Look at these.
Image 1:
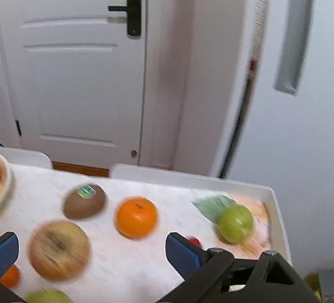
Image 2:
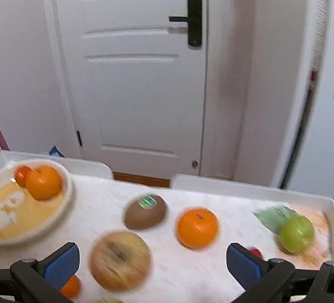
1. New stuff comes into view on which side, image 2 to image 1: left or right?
right
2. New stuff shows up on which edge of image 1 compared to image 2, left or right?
right
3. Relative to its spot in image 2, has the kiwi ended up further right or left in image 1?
left
